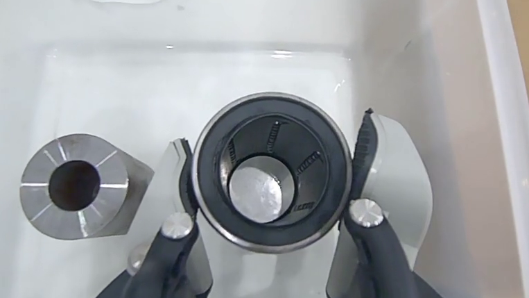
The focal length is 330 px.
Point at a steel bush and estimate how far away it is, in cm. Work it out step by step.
Location: (75, 187)
Edges: (59, 238), (103, 140)
Size in the image = √((103 − 59)² + (238 − 140)²) = 107 px
Physical size ≈ 3.7 cm
Distance from the camera = focal length × physical size / size in the image = 330 × 3.7 / 107 = 11.4 cm
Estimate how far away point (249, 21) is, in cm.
16.8
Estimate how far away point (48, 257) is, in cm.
15.7
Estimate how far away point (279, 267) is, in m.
0.166
